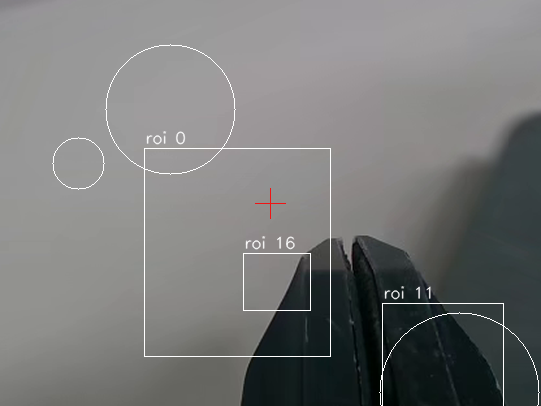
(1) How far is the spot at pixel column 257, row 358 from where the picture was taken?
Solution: 6.8 centimeters
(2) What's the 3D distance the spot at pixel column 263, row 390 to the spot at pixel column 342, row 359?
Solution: 1.0 centimeters
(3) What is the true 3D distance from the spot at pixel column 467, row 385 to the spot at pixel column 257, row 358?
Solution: 2.7 centimeters
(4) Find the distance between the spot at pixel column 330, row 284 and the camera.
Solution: 7.6 centimeters
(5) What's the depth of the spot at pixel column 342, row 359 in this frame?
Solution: 6.3 centimeters
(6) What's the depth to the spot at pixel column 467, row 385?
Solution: 6.1 centimeters
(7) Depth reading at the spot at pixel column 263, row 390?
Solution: 6.2 centimeters
